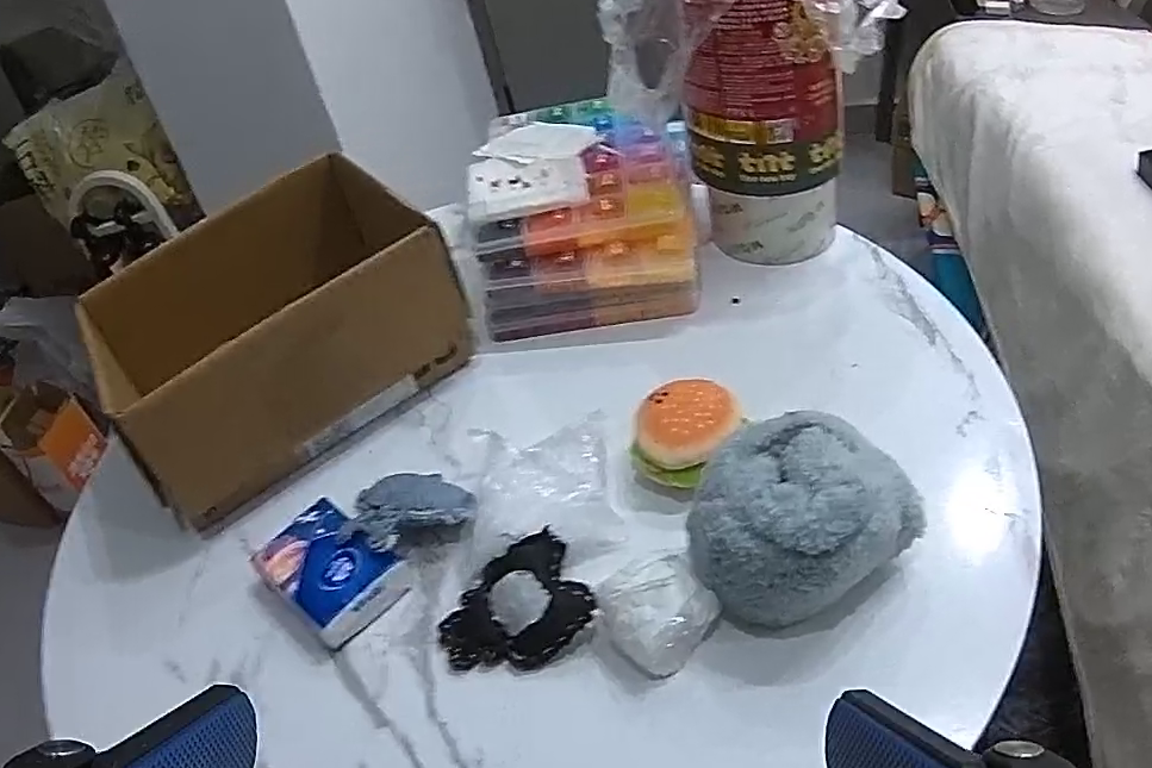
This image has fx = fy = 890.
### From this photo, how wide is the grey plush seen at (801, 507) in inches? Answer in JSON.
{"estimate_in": 3.6}

